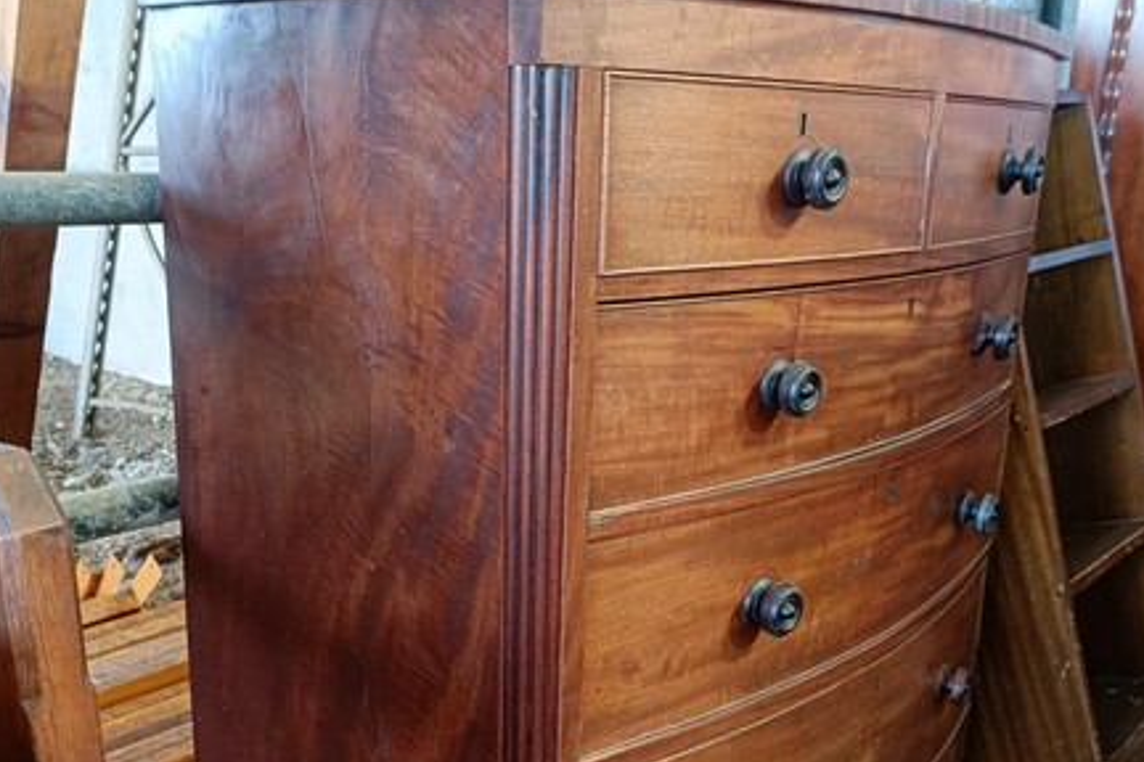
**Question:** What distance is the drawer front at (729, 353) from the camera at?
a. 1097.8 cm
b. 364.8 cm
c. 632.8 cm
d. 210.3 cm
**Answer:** d

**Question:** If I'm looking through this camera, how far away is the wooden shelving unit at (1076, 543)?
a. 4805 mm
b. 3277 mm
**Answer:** b

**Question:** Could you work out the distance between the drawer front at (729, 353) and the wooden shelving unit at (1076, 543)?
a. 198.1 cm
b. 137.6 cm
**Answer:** b

